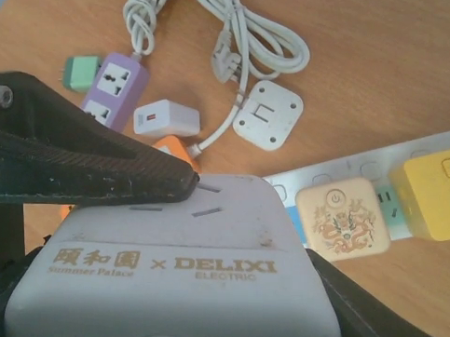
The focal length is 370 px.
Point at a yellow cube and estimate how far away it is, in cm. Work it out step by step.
Position in the image: (432, 182)
Edges: (428, 155), (448, 238)
Span in pixels = sqrt((448 - 428)^2 + (238 - 155)^2) = 85 px
Physical span ≈ 5.8 cm
Distance from the camera = focal length * physical span / span in pixels = 370 * 5.8 / 85 = 25.2 cm
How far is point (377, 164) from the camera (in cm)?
32.2
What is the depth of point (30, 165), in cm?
8.2
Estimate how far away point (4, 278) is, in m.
0.072
